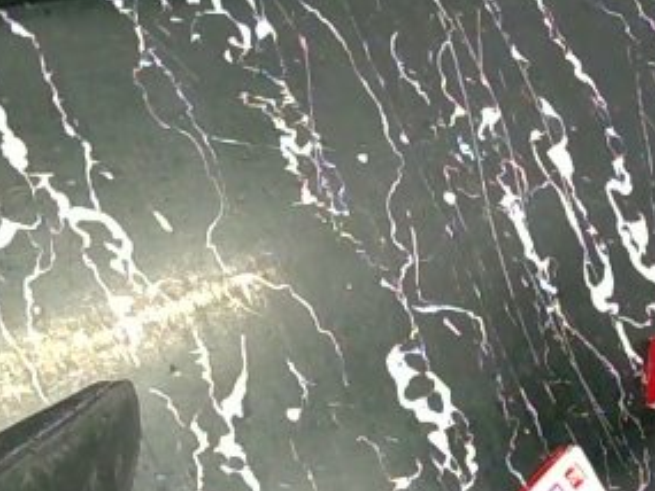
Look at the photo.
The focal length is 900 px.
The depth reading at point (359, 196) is 16.5 inches.
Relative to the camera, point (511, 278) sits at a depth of 17.4 inches.
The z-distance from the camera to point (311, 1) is 17.3 inches.
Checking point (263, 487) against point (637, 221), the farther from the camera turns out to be point (637, 221).
